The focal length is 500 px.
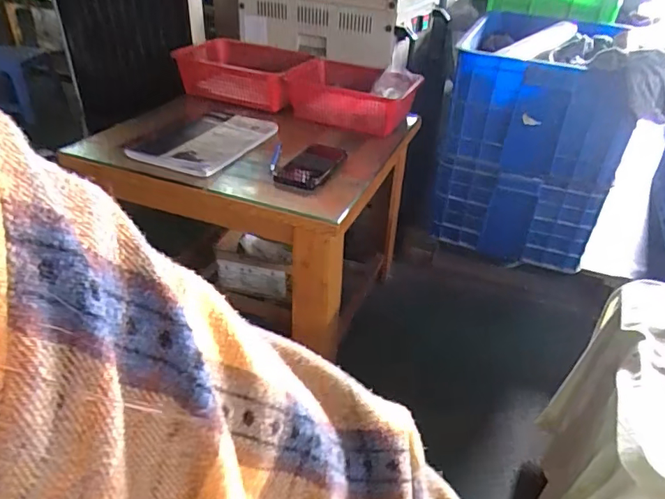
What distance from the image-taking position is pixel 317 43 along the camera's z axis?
1261mm

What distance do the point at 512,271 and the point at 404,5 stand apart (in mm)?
782

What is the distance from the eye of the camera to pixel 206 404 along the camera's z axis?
0.561 feet

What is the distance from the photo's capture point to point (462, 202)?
1253mm

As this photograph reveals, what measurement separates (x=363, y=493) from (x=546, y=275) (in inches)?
49.58

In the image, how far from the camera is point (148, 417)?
0.557ft

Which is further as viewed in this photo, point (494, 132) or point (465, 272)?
point (465, 272)

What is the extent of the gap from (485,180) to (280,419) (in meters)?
1.080

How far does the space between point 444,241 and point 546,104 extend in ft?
1.432

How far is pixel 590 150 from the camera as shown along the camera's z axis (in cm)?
105.2

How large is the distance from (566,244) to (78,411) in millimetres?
1226

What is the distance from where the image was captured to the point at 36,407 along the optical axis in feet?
0.430

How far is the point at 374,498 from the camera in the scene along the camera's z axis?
0.830 ft

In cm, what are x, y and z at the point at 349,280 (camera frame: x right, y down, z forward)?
(4.8, 8.1, 133.0)

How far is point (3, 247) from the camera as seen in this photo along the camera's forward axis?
5.00 inches

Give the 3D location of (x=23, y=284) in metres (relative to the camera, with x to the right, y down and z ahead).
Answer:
(-0.079, 0.009, 0.130)

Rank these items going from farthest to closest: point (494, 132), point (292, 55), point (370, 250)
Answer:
1. point (370, 250)
2. point (292, 55)
3. point (494, 132)

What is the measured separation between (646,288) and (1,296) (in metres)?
0.881

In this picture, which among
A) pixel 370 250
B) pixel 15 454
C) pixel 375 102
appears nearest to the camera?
pixel 15 454

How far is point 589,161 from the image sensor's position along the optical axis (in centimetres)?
106.9

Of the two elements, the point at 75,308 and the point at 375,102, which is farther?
the point at 375,102

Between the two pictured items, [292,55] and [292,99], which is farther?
[292,55]

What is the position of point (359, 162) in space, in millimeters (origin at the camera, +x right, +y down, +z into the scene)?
(63, -198, 1137)
